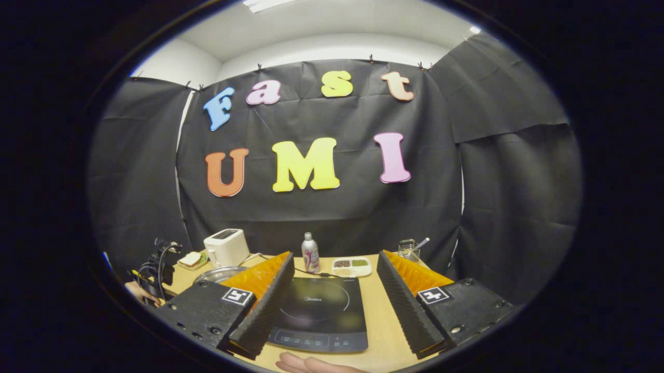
Input: Depth reading at the cooktop in cm? Leave out the unit. (Use can't see it if it's out of view.)
Output: 34.8
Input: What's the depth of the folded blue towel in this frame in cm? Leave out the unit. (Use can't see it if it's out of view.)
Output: can't see it
